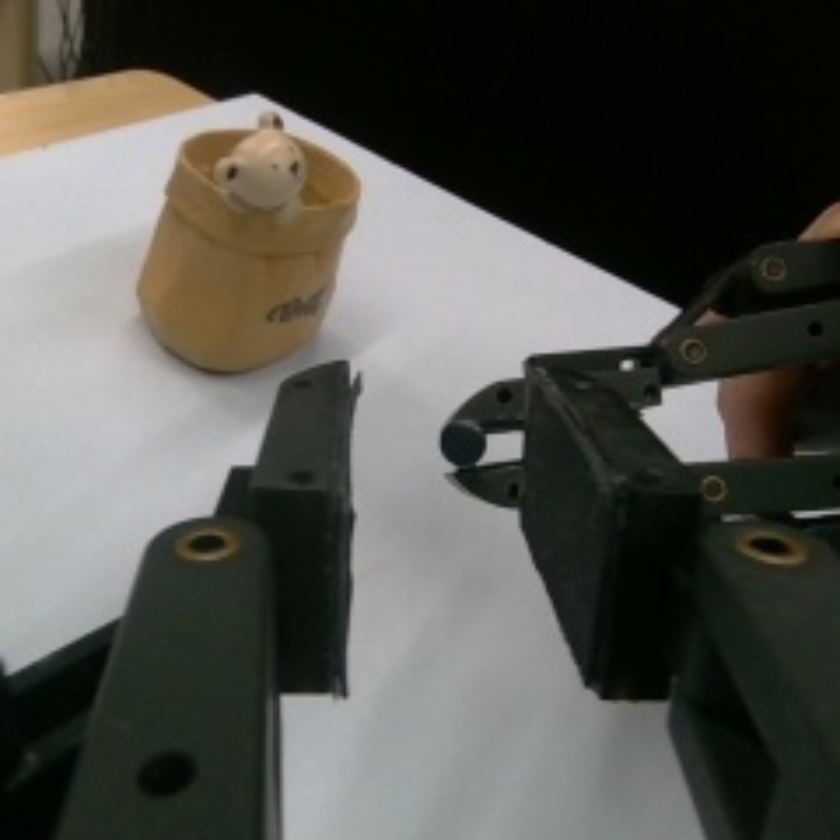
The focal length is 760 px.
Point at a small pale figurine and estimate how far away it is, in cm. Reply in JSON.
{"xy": [264, 166], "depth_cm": 25.7}
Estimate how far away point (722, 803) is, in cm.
6.9
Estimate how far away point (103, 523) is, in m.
0.251
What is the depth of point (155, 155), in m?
0.450
